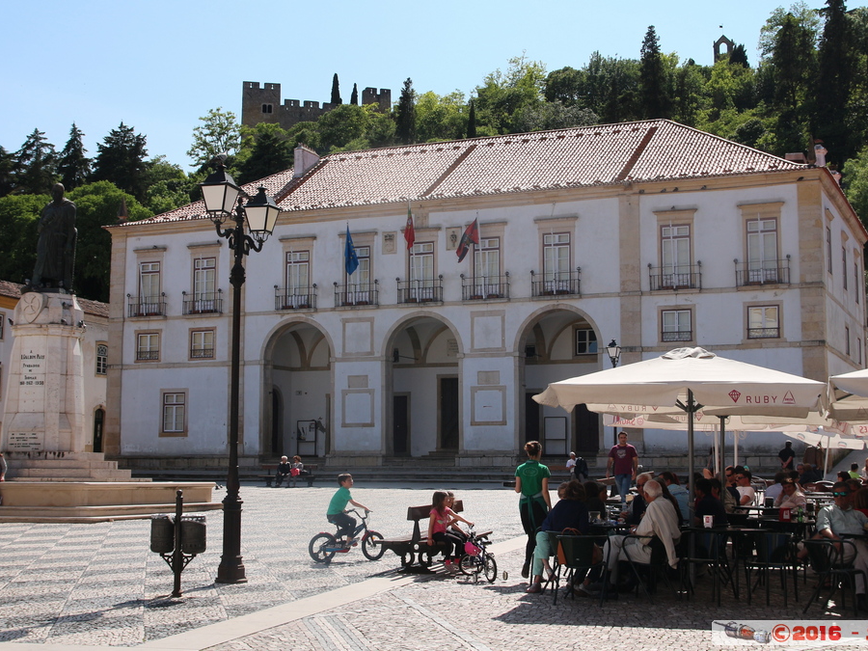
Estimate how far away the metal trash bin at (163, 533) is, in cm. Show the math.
Opposite edges: (163, 513), (162, 553)
Real size ≈ 38.1 cm
Size in pixels = sqrt((163 - 162)^2 + (553 - 513)^2) = 40 px
Focal length ≈ 1100 px
Distance = focal length * real size / size in pixels = 1100 * 38.1 / 40 = 1047.8 cm
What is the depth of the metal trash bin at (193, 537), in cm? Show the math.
Opposite edges: (193, 515), (193, 554)
Real size ≈ 37.8 cm
Size in pixels = 554 - 515 = 39 px
Distance = focal length * real size / size in pixels = 1100 * 37.8 / 39 = 1066.2 cm
